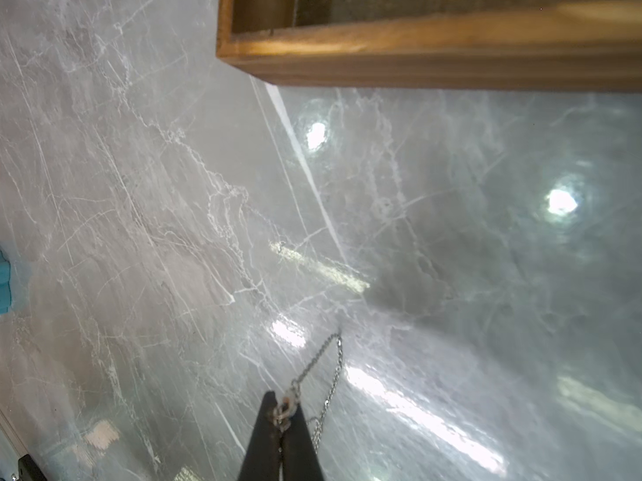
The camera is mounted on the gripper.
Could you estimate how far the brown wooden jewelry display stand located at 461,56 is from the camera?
Around 7.4 cm.

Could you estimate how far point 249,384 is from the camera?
Around 15.9 cm.

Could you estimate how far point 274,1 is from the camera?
Around 10.3 cm.

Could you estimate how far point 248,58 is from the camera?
Around 9.0 cm.

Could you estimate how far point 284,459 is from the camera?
Around 6.7 cm.

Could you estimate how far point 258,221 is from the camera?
Around 14.1 cm.

